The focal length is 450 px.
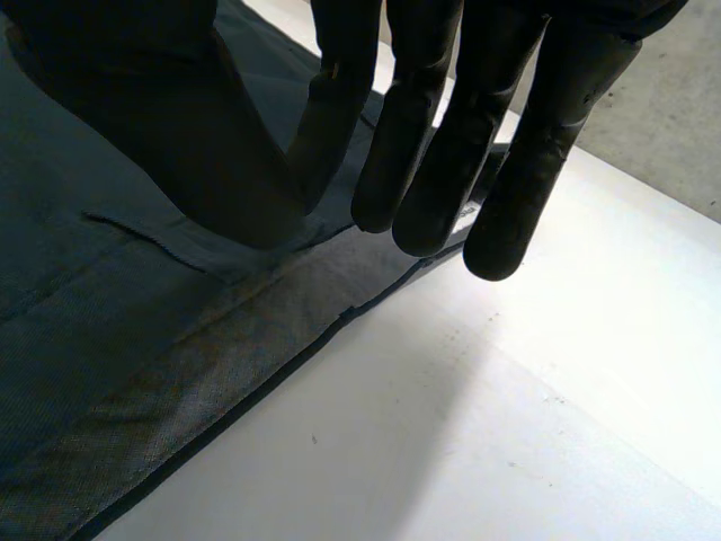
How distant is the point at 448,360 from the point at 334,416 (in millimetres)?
62

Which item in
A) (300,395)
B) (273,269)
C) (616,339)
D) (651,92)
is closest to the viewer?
(300,395)

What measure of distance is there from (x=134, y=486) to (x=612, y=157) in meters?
0.694

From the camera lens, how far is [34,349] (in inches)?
5.13

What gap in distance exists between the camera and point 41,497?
0.106 m

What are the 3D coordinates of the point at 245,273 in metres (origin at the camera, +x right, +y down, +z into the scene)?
(-0.045, 0.003, 0.178)

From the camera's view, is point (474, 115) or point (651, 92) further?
point (651, 92)

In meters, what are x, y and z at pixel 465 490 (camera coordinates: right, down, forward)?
(0.035, 0.073, 0.143)

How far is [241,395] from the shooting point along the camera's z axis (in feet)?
0.466

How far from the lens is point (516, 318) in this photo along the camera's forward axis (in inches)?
9.01

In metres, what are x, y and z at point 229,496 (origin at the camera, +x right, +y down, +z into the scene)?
(-0.034, 0.061, 0.118)

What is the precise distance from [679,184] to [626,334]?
46.0cm

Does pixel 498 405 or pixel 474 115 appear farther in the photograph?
pixel 498 405

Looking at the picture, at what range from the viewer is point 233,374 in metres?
0.146

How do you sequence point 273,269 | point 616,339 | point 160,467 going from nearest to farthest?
point 160,467, point 273,269, point 616,339

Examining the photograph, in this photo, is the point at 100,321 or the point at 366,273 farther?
the point at 366,273

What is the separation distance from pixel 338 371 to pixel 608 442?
119mm

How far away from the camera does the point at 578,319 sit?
0.818ft

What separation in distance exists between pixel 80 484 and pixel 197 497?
0.029 m

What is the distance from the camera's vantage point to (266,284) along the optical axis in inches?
7.06

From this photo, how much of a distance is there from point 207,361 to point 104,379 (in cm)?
3.0

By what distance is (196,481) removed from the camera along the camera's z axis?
0.118 meters

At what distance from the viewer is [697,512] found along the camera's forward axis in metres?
0.171
